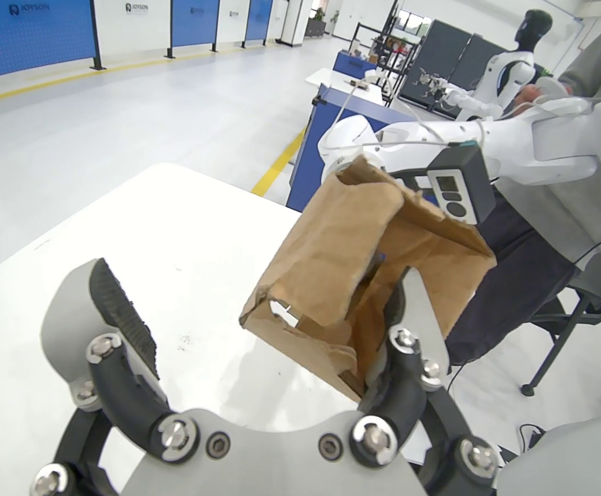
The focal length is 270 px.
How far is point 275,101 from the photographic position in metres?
3.352

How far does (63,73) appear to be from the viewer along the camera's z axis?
7.678ft

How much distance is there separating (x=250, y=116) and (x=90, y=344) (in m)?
3.117

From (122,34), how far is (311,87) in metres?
2.678

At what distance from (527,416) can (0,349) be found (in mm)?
1857

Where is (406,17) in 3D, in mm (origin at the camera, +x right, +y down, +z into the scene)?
(2227, -4835, 5706)

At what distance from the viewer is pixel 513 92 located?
1857 mm

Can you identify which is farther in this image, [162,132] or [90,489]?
[162,132]

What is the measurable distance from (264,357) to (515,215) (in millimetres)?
775

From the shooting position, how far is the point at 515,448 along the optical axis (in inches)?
42.87

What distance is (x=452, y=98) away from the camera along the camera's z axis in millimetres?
1965

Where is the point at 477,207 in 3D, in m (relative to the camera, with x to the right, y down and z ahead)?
(0.153, -0.035, 0.242)

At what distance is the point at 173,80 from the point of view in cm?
295.1

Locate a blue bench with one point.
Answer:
(323, 126)

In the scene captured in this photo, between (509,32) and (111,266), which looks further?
(509,32)

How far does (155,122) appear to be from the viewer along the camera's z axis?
214.7cm

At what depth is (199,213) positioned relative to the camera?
54.8 centimetres
